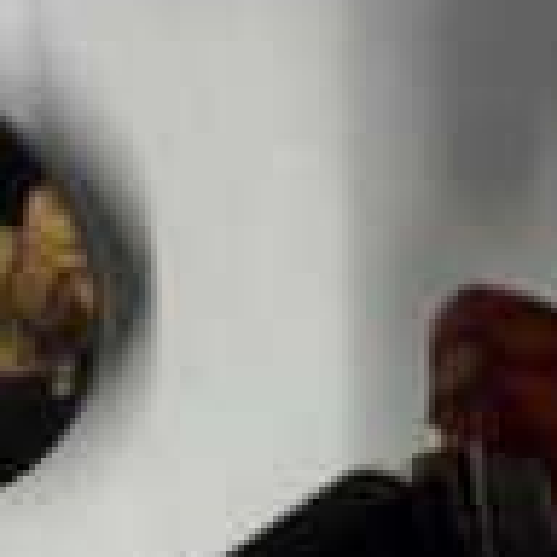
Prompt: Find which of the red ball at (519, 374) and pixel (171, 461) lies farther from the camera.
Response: Pixel (171, 461)

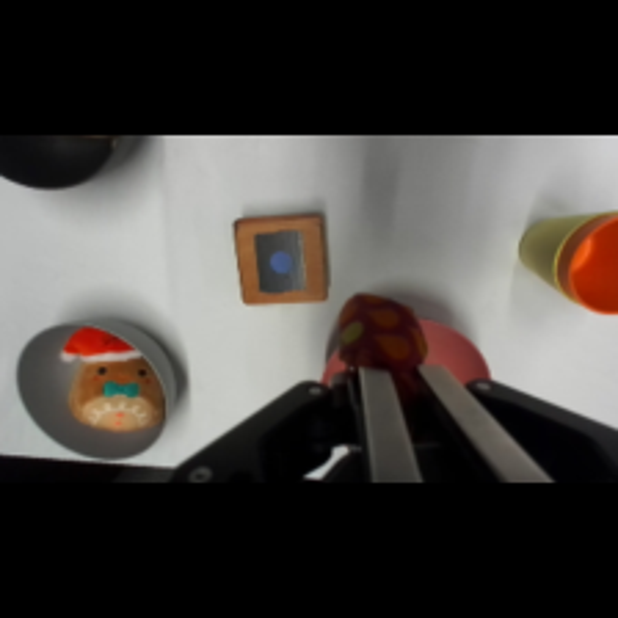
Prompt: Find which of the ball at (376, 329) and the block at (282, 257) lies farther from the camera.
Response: The block

